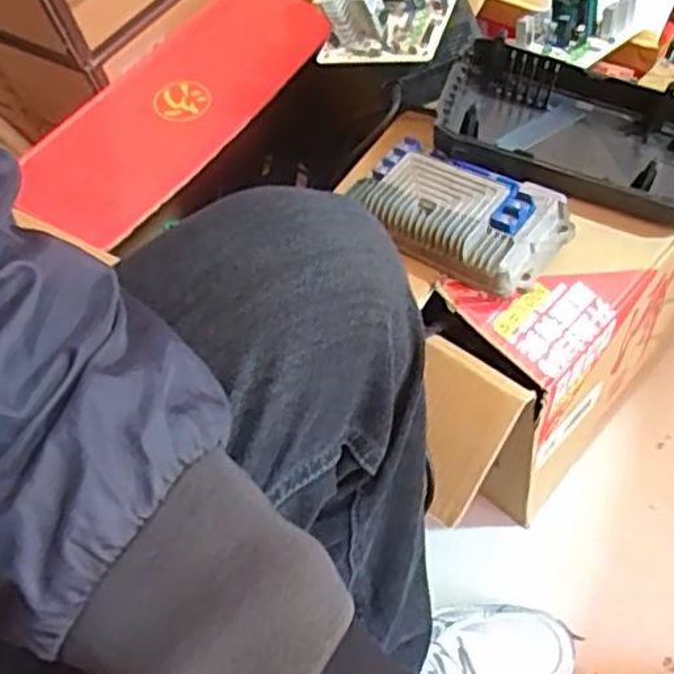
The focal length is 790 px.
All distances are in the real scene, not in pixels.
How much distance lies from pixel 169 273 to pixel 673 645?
1.933 ft

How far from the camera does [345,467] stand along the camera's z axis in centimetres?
37.7

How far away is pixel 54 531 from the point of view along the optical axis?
0.848 ft

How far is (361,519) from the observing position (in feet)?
1.36

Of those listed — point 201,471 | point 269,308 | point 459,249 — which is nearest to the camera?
point 201,471

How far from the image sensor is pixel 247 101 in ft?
2.59

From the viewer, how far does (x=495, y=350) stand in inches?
22.20

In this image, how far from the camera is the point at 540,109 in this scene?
641mm

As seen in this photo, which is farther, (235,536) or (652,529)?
(652,529)

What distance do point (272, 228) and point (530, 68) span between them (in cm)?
37.4

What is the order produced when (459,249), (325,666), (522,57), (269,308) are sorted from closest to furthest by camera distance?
(325,666)
(269,308)
(459,249)
(522,57)

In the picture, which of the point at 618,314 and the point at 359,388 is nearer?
the point at 359,388

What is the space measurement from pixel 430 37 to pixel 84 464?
1.692 feet

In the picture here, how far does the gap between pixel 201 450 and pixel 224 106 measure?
0.58 m

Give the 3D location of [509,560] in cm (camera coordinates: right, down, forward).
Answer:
(16.9, 21.6, 76.8)

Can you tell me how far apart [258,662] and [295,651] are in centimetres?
1.1

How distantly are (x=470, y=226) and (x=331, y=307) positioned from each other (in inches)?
9.81

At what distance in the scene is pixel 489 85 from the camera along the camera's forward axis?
2.134ft

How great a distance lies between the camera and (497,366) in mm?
569

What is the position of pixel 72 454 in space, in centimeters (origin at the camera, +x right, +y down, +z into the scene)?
(-8.1, 3.6, 26.2)

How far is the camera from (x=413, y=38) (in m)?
0.66

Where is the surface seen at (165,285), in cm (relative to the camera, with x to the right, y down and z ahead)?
(-7.0, -2.2, 34.1)
